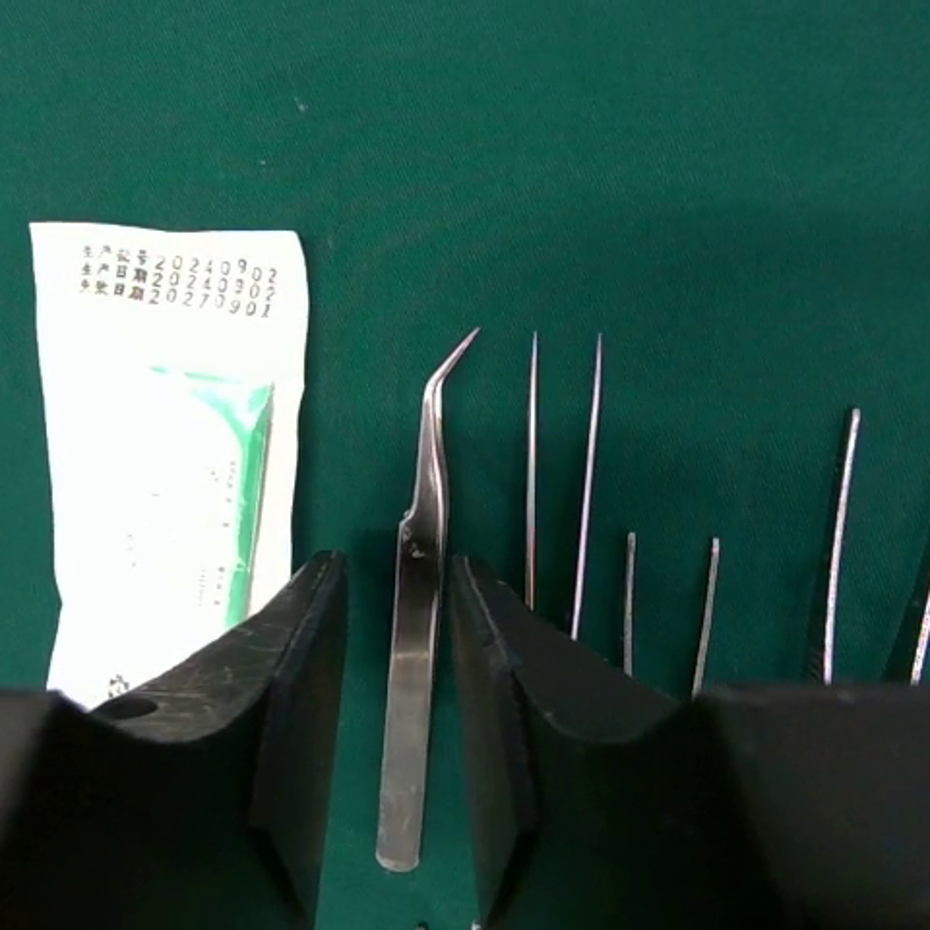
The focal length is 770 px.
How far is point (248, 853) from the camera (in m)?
0.066
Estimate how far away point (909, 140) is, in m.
0.138
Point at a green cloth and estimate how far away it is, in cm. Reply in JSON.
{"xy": [762, 192], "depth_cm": 14.2}
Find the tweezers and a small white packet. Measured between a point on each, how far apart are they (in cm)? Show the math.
Tweezers: pixel (423, 531), depth ≈ 15.7 cm
Small white packet: pixel (173, 334), depth ≈ 15.7 cm
Gap across the image ≈ 6.6 cm
Depth gap = 15.7 - 15.7 = 0.0 cm
Total distance = √(gap across the image² + depth gap²) = √(6.6² + 0.0²) = 6.6 cm
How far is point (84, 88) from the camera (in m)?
0.153
